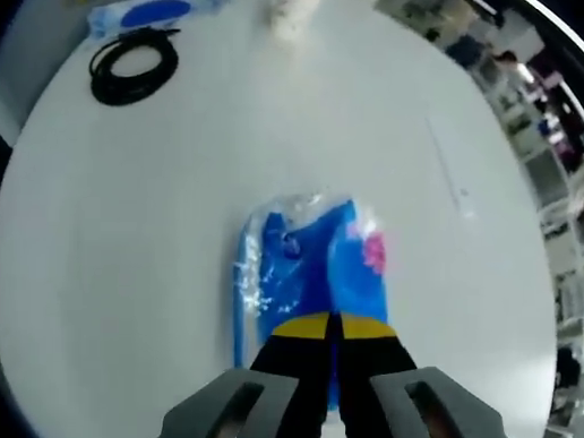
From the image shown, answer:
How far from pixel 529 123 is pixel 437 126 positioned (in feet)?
12.706

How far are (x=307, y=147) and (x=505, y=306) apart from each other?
0.397 meters

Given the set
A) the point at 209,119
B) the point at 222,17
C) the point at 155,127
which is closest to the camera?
the point at 155,127

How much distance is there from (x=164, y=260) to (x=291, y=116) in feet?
0.583

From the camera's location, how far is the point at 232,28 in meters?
0.251

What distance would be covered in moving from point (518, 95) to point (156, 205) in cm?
370.0

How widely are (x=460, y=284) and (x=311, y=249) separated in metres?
0.221

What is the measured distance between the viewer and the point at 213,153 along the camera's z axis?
0.610 ft

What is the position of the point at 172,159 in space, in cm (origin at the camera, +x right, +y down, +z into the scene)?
(-9.7, -4.6, 17.2)

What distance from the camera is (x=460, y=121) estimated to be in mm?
408

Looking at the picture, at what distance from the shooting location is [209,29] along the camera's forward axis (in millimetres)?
237

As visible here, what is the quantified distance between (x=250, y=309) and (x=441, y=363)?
0.690 feet

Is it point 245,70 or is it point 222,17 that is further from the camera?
point 222,17

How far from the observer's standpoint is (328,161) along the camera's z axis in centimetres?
22.4

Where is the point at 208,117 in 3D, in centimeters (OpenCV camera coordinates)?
(-7.8, -9.0, 19.5)

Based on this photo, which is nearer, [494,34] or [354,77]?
[354,77]

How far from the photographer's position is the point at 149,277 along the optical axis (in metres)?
0.139

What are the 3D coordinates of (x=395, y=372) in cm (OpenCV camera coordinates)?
(3.0, 4.9, 5.9)

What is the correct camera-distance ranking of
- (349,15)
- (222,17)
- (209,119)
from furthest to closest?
(349,15), (222,17), (209,119)

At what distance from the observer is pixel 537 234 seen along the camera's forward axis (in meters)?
0.430

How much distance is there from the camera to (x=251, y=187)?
0.616 ft

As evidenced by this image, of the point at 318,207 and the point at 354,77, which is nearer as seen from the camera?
the point at 318,207

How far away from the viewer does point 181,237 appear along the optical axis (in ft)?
0.514
